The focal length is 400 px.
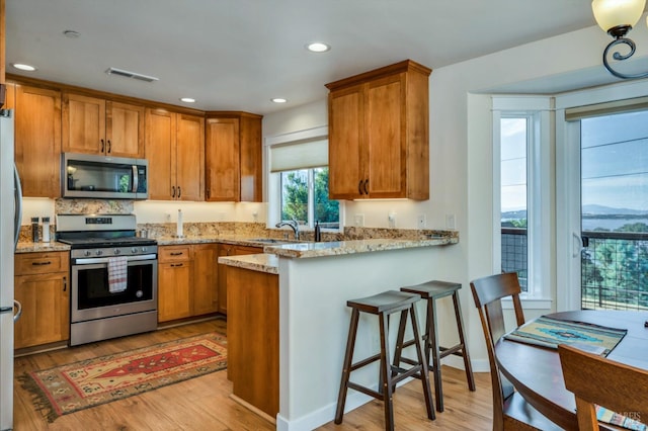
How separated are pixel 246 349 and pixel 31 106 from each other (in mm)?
3097

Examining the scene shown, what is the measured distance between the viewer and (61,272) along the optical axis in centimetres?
360

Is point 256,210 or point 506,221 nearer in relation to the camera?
point 506,221

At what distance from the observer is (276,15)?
96.4 inches

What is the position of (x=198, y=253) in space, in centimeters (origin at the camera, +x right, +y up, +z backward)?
(-141, -43, -453)

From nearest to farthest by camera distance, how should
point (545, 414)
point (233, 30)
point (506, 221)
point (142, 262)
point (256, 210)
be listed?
point (545, 414) → point (233, 30) → point (506, 221) → point (142, 262) → point (256, 210)

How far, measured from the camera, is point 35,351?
11.6ft

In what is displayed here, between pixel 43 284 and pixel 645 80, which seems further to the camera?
pixel 43 284

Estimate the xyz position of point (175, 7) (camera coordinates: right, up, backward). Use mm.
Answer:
(-873, 1225, -2361)

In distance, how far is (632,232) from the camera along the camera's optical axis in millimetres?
2895

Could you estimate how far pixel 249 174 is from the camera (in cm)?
508

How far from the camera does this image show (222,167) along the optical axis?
497 cm

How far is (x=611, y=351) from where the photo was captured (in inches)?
54.2

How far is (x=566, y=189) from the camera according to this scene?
3.11 m

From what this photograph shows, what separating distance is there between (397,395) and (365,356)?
0.40m

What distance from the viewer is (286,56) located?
10.1 feet

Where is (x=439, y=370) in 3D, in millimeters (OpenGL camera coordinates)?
(747, -1002, -2586)

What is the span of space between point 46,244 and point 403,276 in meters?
3.25

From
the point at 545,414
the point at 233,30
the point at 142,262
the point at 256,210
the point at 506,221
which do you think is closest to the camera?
the point at 545,414

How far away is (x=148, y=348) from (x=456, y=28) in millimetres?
3609

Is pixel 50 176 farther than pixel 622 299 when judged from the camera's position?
Yes

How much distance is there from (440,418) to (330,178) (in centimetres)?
217

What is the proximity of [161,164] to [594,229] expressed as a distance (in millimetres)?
4274
